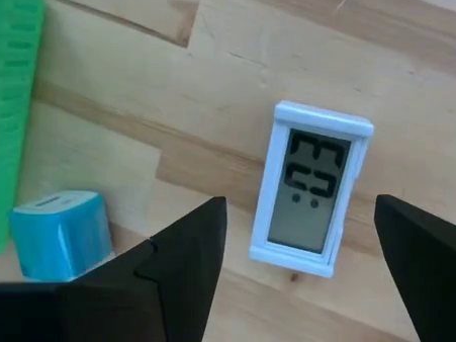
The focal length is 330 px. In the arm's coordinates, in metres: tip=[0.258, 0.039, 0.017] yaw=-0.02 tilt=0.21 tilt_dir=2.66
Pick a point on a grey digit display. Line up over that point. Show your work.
Grey digit display: at (314, 161)
Spot straight below the gripper: (314, 197)
Offset right in the picture: about 0.000 m
Offset up in the picture: about 0.014 m
Picture right, in the arm's axes = (cos(yaw), sin(yaw)) = (cos(-0.02), sin(-0.02)) = (1.000, -0.020)
Picture up, in the arm's axes = (-sin(yaw), cos(yaw)) = (0.020, 1.000)
Move = offset right * picture right + offset up * picture up = 0.000 * (1.000, -0.020) + 0.014 * (0.020, 1.000) = (0.000, 0.014) m
Target = tip + move = (0.258, 0.039) + (0.000, 0.014) = (0.258, 0.053) m
Length of the move = sqrt(0.000^2 + 0.014^2) = 0.014 m
Lined up to begin with (within 0.02 m)? 0.014 < 0.02, so yes
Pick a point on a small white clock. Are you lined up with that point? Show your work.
Small white clock: at (322, 138)
Spot straight below the gripper: (314, 197)
Offset right in the picture: about 0.003 m
Offset up in the picture: about 0.022 m
Picture right, in the arm's axes = (cos(yaw), sin(yaw)) = (cos(-0.02), sin(-0.02)) = (1.000, -0.020)
Picture up, in the arm's axes = (-sin(yaw), cos(yaw)) = (0.020, 1.000)
Move = offset right * picture right + offset up * picture up = 0.003 * (1.000, -0.020) + 0.022 * (0.020, 1.000) = (0.003, 0.022) m
Target = tip + move = (0.258, 0.039) + (0.003, 0.022) = (0.261, 0.061) m
Length of the move = sqrt(0.003^2 + 0.022^2) = 0.022 m
Lined up (within 0.02 m)? 0.022 >= 0.02, so no
